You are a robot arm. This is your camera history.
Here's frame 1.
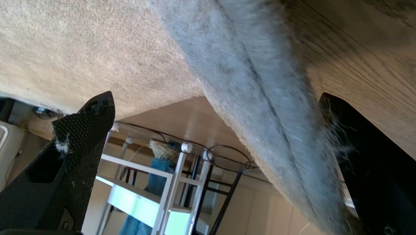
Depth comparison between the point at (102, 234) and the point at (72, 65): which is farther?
the point at (102, 234)
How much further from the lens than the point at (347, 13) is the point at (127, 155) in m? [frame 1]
1.747 metres
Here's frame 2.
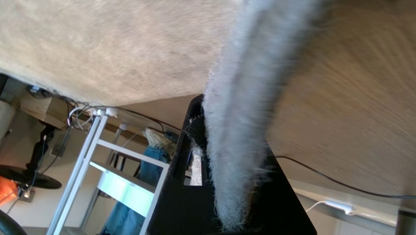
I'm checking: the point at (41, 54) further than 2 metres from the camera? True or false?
false
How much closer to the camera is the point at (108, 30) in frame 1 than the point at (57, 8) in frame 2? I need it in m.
0.047 metres
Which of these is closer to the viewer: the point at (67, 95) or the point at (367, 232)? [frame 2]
the point at (67, 95)
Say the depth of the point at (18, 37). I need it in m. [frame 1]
0.404 metres
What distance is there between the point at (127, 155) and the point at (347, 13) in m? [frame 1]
1.902 metres
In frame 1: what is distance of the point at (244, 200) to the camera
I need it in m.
2.296 metres
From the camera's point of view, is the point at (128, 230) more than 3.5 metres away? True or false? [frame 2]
false
